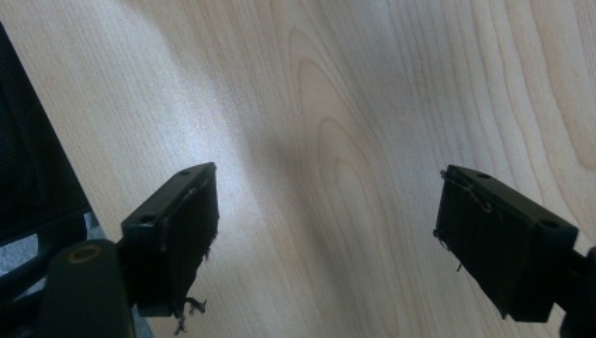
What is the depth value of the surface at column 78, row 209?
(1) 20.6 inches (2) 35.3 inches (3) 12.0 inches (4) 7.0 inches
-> (3)
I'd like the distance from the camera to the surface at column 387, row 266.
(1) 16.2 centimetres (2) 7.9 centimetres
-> (1)
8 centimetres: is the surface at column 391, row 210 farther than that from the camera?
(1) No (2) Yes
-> (2)
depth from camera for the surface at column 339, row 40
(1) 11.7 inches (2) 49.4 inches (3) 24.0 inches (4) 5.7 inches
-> (4)
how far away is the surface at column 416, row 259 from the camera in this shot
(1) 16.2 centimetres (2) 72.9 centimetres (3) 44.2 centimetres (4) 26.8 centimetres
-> (1)
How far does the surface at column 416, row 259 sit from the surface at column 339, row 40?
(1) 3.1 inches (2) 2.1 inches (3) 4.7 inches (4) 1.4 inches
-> (3)
